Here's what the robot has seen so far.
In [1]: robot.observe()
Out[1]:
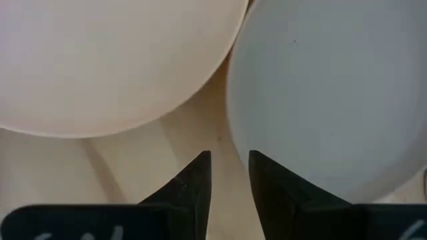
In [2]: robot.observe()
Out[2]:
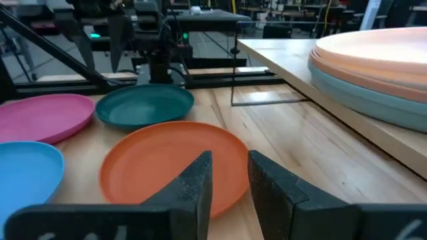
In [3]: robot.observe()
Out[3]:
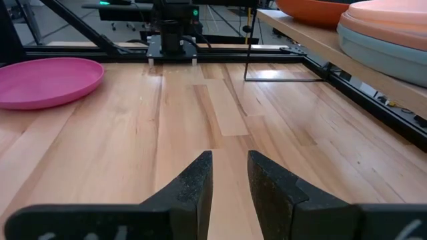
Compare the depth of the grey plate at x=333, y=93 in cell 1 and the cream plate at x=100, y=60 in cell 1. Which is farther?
the grey plate
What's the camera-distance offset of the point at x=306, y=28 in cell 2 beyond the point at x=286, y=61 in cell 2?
about 322.1 cm
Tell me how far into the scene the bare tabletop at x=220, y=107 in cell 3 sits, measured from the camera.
about 38.4 cm
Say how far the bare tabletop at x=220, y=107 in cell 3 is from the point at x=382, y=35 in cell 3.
about 26.3 cm
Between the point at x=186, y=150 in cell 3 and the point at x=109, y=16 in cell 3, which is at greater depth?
the point at x=109, y=16 in cell 3
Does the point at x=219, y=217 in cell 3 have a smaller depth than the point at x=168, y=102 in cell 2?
yes
